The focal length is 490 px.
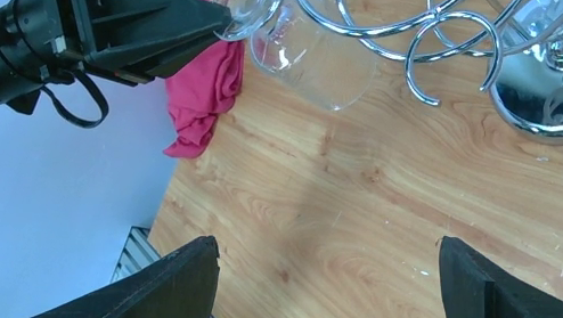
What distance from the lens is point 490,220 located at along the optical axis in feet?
1.364

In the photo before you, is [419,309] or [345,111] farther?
[345,111]

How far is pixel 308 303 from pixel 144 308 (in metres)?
0.484

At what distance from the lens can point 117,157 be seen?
0.866 metres

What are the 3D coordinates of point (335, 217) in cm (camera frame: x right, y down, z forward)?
(6.3, 6.7, 55.8)

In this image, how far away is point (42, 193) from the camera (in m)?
0.817

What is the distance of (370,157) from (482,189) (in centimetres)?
14.2

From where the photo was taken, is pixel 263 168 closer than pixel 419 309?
No

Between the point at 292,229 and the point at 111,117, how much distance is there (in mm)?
398

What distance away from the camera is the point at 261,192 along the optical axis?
0.670 m

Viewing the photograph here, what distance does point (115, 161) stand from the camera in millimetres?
866

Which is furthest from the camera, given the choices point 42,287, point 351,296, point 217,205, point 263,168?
point 42,287

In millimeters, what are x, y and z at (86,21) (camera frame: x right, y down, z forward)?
(-117, -83, 318)

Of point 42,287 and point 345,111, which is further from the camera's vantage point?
point 42,287

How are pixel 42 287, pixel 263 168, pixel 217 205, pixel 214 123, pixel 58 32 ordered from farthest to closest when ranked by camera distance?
pixel 42 287 → pixel 214 123 → pixel 217 205 → pixel 263 168 → pixel 58 32

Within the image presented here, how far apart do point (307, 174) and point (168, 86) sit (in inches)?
13.35

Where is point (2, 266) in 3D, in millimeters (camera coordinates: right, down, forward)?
(-432, 169, 820)

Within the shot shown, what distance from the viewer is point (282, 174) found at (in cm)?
64.6

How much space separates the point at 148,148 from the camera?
89.1cm

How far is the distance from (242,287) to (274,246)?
0.255ft

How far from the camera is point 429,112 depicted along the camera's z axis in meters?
0.496

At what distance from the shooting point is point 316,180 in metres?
0.597

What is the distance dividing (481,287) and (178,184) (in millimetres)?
771
